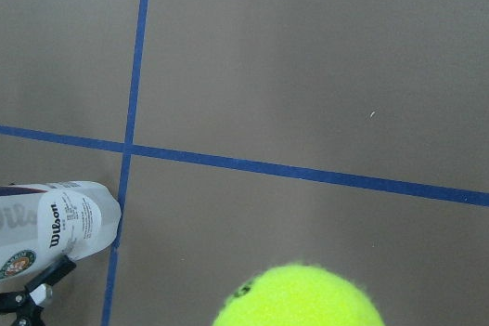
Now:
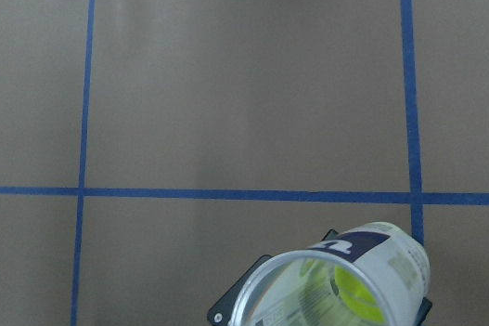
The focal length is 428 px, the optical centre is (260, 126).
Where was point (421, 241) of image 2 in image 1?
[124, 187]
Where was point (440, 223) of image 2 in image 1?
[141, 172]
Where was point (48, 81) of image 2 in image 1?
out of view
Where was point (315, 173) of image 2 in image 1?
[64, 119]
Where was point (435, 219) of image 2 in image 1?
[138, 169]
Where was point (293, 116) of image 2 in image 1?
[56, 66]
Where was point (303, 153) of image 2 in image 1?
[58, 101]
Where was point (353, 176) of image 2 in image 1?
[90, 125]
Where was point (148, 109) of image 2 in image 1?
out of view
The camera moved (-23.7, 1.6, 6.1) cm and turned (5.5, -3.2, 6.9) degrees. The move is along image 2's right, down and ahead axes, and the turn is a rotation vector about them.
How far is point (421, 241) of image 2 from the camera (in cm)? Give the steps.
In image 1: (124, 187)
Lens distortion: small
Without the rotation = (124, 187) rotated by (-5.5, 3.2, -6.9) degrees = (158, 243)
Parallax in x = 158 - 421 = -263 px
Pixels from centre = 158 - 260 = -102 px
Depth = (focal length · move right - pixels from centre · move ahead) / parallax = (428 · (-23.7) - (-102) · 6.1) / (-263) = (-10143.6 - (-622.2)) / (-263) = -9521.4 / (-263) = 36.2 cm
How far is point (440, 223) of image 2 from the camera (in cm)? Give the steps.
In image 1: (141, 172)
Lens distortion: small
Without the rotation = (141, 172) rotated by (-5.5, 3.2, -6.9) degrees = (173, 226)
Parallax in x = 173 - 440 = -267 px
Pixels from centre = 173 - 260 = -87 px
Depth = (focal length · move right - pixels from centre · move ahead) / parallax = (428 · (-23.7) - (-87) · 6.1) / (-267) = (-10143.6 - (-530.7)) / (-267) = -9612.9 / (-267) = 36.0 cm
